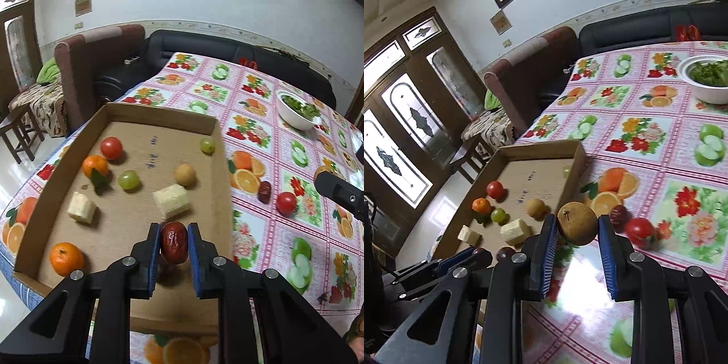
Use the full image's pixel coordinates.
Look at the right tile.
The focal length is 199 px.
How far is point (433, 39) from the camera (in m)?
2.02
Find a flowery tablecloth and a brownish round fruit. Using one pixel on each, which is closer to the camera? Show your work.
Flowery tablecloth: pixel (715, 173), depth ≈ 21.0 cm
Brownish round fruit: pixel (577, 223), depth ≈ 11.4 cm
Depths: 11.4 < 21.0
Closer: brownish round fruit
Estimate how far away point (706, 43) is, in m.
0.35
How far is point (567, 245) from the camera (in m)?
0.24
